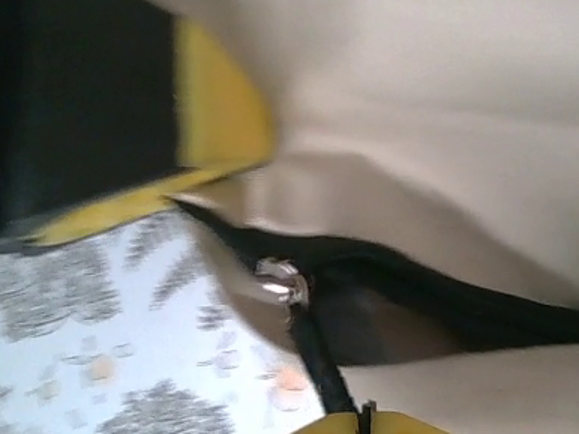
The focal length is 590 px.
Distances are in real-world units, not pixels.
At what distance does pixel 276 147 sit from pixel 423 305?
0.220 ft

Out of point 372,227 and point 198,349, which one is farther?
point 198,349

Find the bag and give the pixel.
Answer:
(548,41)

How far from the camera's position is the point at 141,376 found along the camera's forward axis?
22.1 cm

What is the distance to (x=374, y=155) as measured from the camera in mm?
175

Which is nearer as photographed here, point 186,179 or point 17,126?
point 17,126

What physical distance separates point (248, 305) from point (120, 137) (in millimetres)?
85

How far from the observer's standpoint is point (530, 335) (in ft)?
0.507

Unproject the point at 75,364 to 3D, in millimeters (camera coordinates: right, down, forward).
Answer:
(-81, 57, 234)

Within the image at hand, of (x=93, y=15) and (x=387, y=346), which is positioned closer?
(x=93, y=15)

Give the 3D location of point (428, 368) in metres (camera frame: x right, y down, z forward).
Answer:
(0.038, 0.041, 0.156)

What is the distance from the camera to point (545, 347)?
0.491 feet

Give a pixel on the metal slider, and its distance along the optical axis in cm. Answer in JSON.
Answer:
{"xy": [278, 284], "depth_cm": 17.9}

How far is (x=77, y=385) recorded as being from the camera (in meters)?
0.234

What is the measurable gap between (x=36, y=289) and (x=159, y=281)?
0.060m

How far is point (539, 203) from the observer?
0.154 meters

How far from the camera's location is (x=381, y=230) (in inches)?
6.83

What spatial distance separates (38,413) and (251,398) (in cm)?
9.6

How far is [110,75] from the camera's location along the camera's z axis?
0.128 meters
